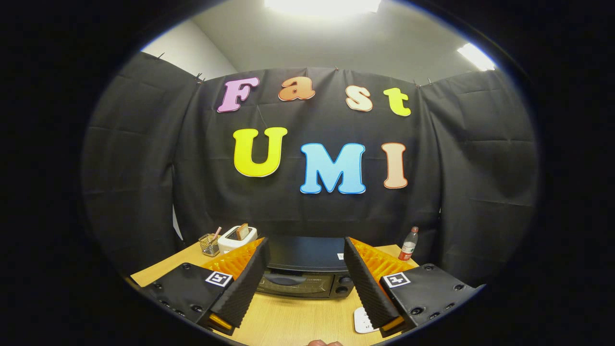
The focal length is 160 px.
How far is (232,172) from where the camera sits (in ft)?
2.620

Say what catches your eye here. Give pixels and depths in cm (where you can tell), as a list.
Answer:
- wire mesh cup (209, 244)
- white pop-up toaster (232, 241): 47.3 cm
- black toaster oven (303, 272): 32.0 cm
- red label (409, 244): 53.1 cm
- handle (285, 278): 29.0 cm
- wooden table (298, 319)

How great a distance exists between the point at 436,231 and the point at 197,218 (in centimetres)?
166.9

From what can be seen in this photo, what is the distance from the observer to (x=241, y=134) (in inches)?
31.45

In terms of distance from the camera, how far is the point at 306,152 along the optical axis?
0.813 m

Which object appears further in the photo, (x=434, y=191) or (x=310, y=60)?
(x=310, y=60)

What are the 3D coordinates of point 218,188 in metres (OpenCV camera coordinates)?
(-0.547, 0.090, 0.789)

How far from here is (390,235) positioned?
817mm

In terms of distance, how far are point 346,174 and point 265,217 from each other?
51.7cm

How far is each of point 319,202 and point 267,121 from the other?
23.42 inches

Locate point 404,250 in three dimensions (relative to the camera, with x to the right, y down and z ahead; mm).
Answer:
(433, 403, 539)

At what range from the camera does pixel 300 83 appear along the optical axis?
81.3cm

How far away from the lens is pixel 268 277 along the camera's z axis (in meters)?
0.289

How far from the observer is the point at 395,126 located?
0.831 m

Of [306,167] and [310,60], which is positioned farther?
[310,60]

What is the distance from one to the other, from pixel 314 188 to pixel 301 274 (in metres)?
0.540

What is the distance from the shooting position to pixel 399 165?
825 millimetres
